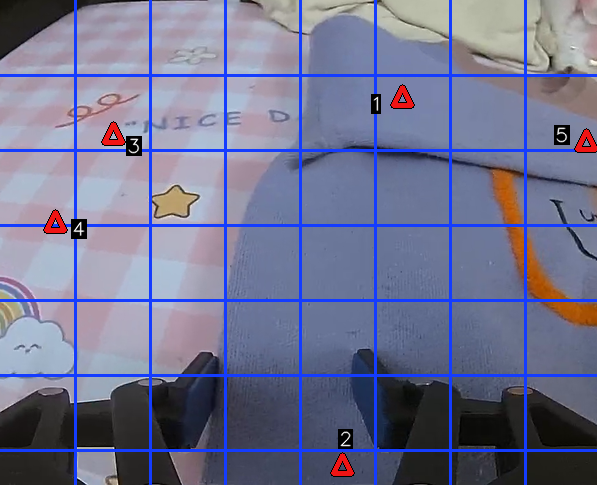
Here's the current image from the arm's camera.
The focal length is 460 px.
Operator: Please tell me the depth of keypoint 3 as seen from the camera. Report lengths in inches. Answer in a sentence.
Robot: The distance between the camera and keypoint 3 comes out to 10.7 in.
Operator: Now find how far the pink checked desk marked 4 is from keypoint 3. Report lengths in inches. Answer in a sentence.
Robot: Keypoint 3 and the pink checked desk marked 4 are 3.3 in apart.
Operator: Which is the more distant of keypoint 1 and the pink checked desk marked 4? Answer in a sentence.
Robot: For keypoint 1 versus the pink checked desk marked 4, the deeper object is keypoint 1.
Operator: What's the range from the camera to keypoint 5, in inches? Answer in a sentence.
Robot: The distance between the camera and keypoint 5 comes out to 11.1 in.
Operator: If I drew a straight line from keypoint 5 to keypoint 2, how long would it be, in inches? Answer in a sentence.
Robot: Measured point to point, keypoint 5 and keypoint 2 are 11.4 in apart.
